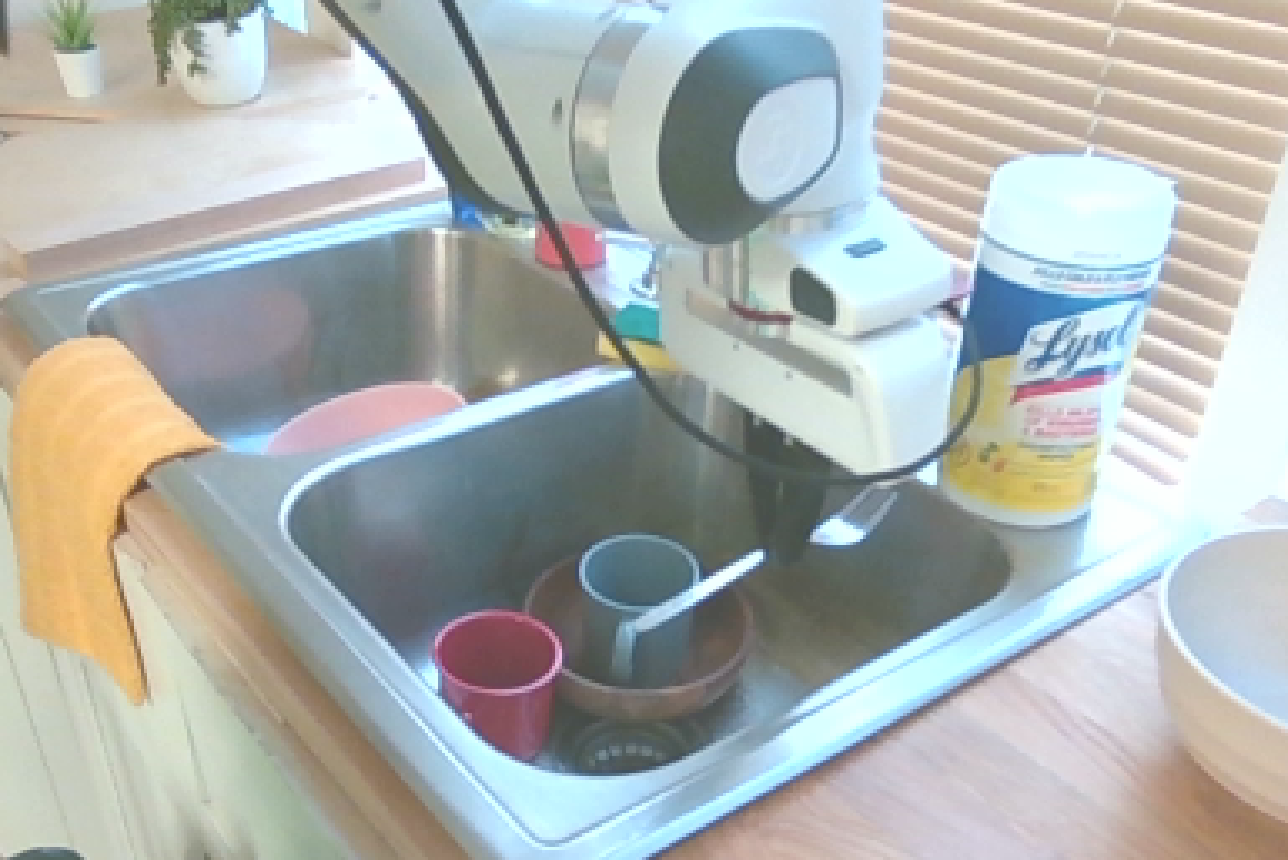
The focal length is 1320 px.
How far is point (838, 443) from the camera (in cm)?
65.8
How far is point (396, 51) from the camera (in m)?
0.538
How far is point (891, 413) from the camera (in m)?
0.609
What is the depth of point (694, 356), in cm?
74.9
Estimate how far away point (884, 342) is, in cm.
60.3
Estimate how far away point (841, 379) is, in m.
0.641
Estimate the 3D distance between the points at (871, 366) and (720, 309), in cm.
13.3
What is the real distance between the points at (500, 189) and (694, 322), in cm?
18.0
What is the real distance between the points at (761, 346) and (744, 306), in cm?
3.0
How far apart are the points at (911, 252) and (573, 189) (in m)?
0.166
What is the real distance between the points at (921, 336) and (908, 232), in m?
0.053
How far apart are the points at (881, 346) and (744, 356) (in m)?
0.114
